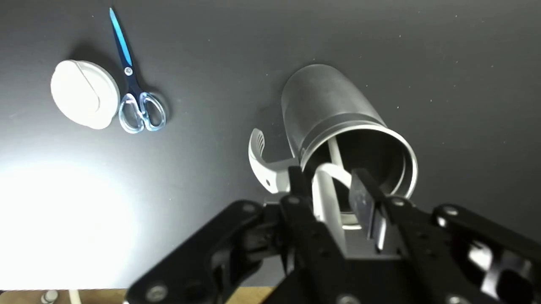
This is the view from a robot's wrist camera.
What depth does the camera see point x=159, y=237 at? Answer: 53.8 centimetres
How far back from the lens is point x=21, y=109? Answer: 44.5 centimetres
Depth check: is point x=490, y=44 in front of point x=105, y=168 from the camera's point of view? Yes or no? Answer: Yes
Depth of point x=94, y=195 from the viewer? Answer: 50.3 centimetres
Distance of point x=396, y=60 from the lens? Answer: 41.5 centimetres
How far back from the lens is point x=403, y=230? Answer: 10.1 centimetres
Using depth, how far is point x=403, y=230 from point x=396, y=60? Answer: 36.9 centimetres
